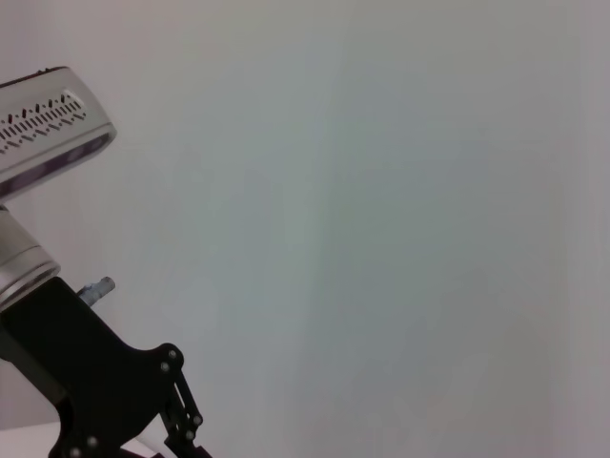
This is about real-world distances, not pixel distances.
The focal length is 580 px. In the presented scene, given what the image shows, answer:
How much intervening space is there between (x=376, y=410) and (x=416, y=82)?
282 millimetres

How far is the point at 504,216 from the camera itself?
42.7cm

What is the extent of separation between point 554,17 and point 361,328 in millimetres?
288

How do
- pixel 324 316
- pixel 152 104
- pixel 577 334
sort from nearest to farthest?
pixel 577 334
pixel 324 316
pixel 152 104

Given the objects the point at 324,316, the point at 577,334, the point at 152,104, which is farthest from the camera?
the point at 152,104

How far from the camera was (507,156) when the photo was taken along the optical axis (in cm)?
42.7

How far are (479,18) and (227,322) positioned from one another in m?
0.40

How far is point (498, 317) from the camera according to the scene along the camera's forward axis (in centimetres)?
42.8

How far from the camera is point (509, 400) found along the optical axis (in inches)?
16.57

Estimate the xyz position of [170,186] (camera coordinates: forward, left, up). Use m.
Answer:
(0.720, 0.176, 0.055)

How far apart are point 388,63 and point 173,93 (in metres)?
0.32

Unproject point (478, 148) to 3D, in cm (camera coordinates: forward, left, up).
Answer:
(44.3, -12.8, 6.3)

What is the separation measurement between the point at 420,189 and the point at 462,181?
38 millimetres

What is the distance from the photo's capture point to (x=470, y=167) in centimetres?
44.7

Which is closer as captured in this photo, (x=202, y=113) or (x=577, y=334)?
(x=577, y=334)

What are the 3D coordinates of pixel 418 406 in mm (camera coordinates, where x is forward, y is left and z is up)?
(473, -88, -144)

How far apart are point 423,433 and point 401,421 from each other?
2.2cm

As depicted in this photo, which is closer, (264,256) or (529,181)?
(529,181)

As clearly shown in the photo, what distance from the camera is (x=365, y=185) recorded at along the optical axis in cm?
51.7

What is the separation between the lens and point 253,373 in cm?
61.6

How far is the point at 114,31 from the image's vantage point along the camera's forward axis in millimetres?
783

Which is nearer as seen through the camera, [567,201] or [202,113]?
[567,201]

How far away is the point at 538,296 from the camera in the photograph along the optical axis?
0.41 m
